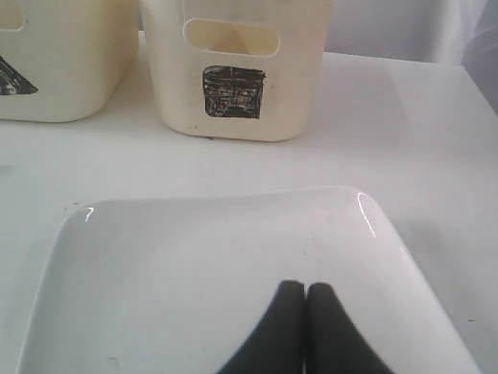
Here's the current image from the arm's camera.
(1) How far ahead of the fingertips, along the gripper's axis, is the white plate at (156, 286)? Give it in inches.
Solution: 7.4 inches.
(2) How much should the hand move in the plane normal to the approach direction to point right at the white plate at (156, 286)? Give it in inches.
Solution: Left 4.0 inches, then down 4.3 inches.
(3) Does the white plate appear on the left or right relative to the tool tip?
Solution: Left.
